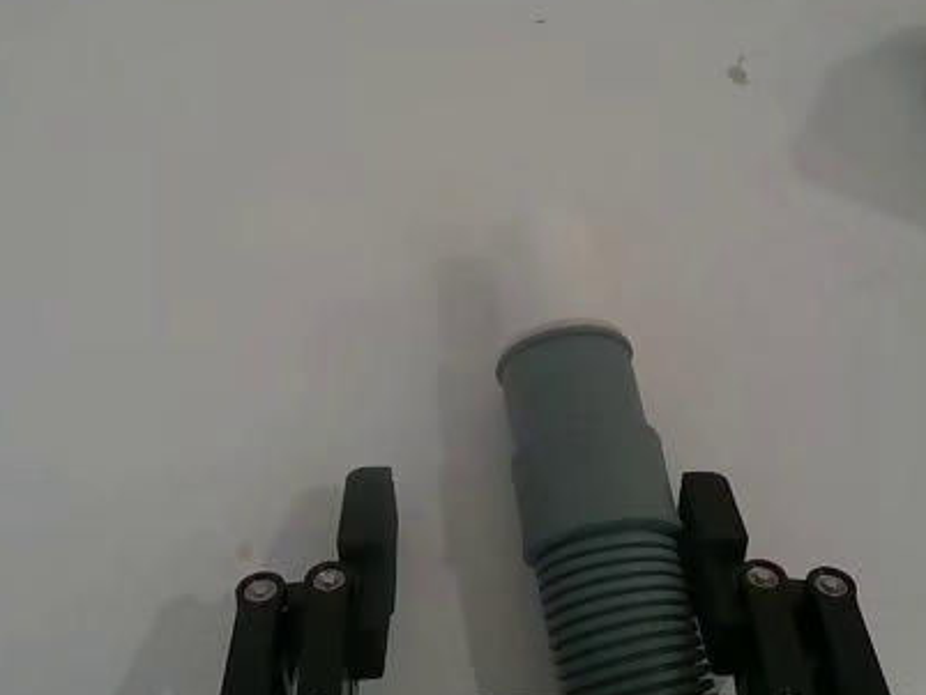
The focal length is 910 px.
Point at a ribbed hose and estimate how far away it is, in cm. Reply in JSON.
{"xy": [627, 645], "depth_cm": 12.9}
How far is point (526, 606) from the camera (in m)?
0.157
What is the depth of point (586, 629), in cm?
13.0
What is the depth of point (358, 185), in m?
0.187
